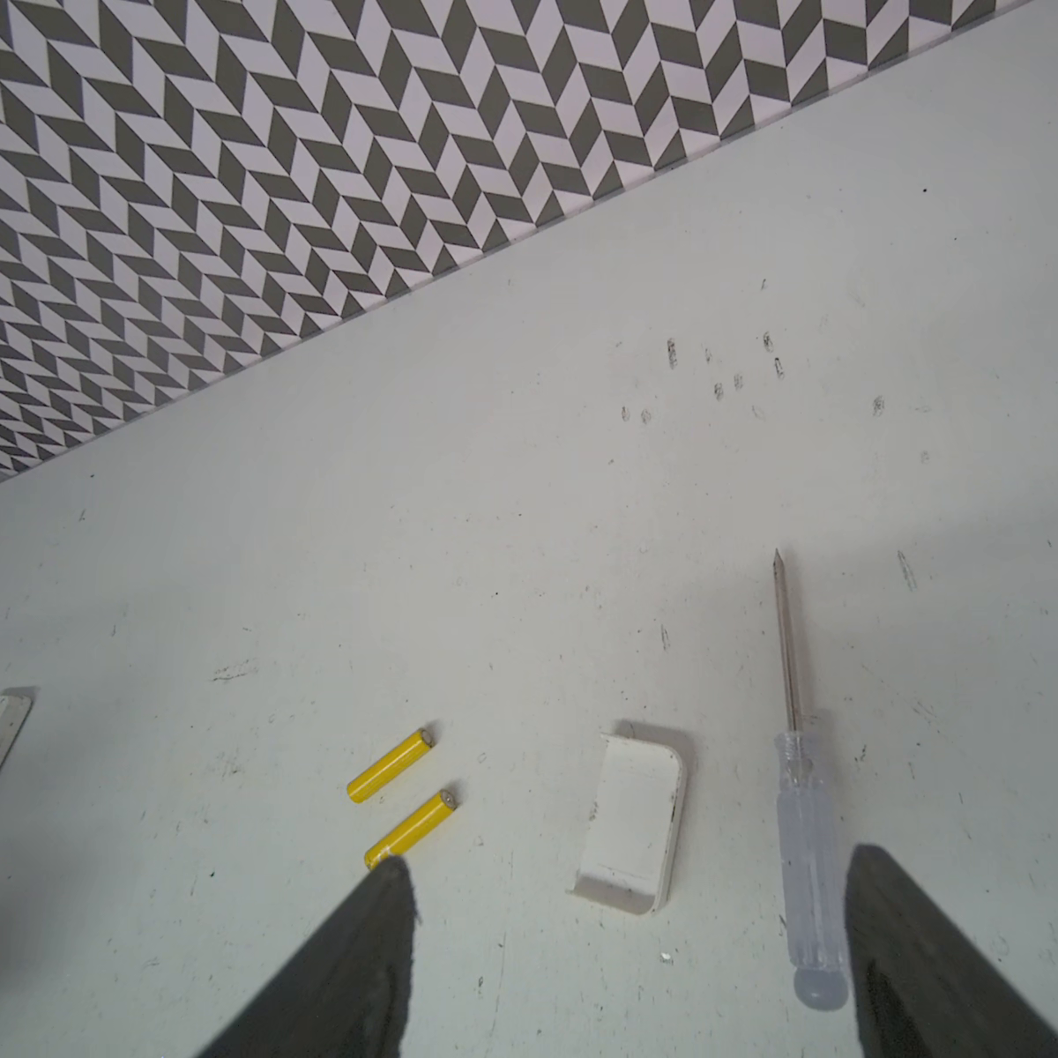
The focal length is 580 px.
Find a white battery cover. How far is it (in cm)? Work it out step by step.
Position in the image: (631, 830)
Edges: (589, 816), (676, 835)
Size in the image = sqrt((676 - 589)^2 + (835 - 816)^2) = 89 px
Actual size ≈ 3.4 cm
Distance from the camera = focal length * actual size / size in the image = 580 * 3.4 / 89 = 22.2 cm
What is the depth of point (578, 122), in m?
0.403
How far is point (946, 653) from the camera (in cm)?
20.3
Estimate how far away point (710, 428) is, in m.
0.290
